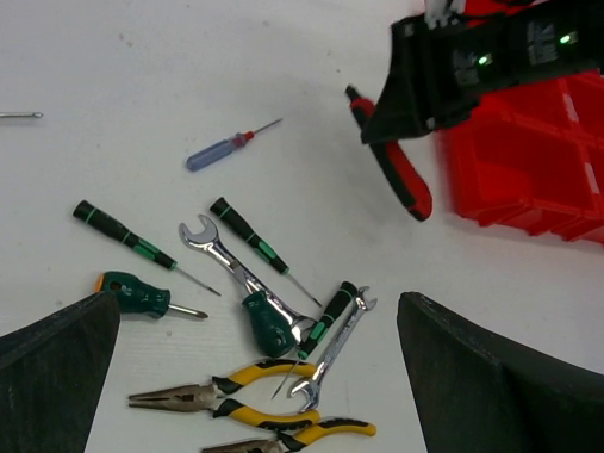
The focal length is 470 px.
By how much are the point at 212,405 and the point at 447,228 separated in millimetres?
361

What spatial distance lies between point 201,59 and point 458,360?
0.50 m

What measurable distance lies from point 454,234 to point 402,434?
25.3 centimetres

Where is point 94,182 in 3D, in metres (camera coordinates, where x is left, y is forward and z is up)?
(0.190, 0.416, 0.040)

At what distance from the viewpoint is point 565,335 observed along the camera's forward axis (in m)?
0.60

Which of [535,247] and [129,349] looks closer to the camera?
[129,349]

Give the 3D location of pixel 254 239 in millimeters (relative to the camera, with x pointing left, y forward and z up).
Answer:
(47, 453, -13)

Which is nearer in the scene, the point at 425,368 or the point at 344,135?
the point at 425,368

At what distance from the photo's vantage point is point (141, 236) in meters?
0.41

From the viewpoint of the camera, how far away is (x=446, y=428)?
0.11 metres

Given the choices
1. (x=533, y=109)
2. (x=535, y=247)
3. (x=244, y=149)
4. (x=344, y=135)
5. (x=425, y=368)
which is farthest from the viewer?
(x=533, y=109)

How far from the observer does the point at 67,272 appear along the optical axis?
0.38 metres

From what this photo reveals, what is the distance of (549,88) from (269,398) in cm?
59.0

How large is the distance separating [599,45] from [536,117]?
42.1 cm

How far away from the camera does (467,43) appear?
1.219 ft

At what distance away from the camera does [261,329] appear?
40.6 cm

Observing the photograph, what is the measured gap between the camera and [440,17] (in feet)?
1.29

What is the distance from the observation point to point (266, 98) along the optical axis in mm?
543

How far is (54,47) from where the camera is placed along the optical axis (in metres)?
0.45

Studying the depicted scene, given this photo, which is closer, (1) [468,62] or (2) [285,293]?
(1) [468,62]

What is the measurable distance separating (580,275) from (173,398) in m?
0.58

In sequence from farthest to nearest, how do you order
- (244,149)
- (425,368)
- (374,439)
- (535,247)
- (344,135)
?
(535,247)
(344,135)
(244,149)
(374,439)
(425,368)

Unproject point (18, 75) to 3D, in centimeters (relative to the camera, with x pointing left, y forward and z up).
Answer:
(26.6, 42.5, 14.2)
